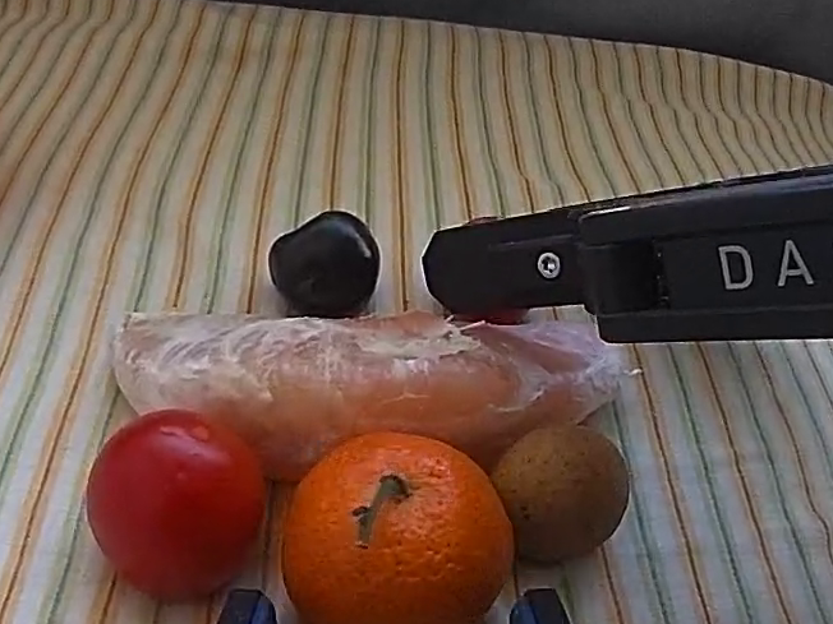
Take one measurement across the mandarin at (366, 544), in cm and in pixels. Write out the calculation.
Physical size ≈ 3.6 cm
Edge pixels: (280, 544), (512, 544)
Apparent size = 512 - 280 = 232 px
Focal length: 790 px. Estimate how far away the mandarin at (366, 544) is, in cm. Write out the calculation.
Depth = focal length * physical size / apparent size = 790 * 3.6 / 232 = 12.3 cm
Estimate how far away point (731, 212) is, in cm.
8.8
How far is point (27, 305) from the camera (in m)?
0.17
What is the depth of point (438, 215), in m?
0.21
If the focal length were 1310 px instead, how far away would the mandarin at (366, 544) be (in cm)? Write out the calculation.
Depth = focal length * physical size / apparent size = 1310 * 3.6 / 232 = 20.3 cm
